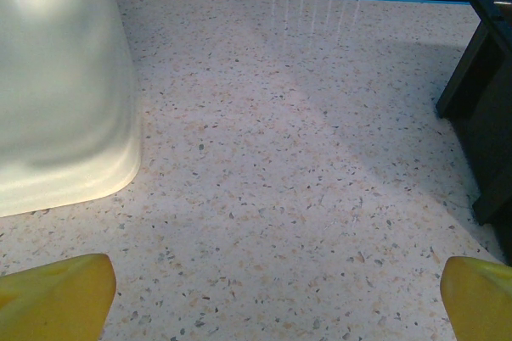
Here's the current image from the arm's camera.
The left/right displacement of the black bin seen at [501, 103] relative to the tool tip is 12.7cm to the right.
Counting only the direction the gripper points, the black bin seen at [501, 103] is ahead of the jaw tips by 11.4cm.
To aim directly at the black bin seen at [501, 103], the end effector must shift, in its own camera frame, up.
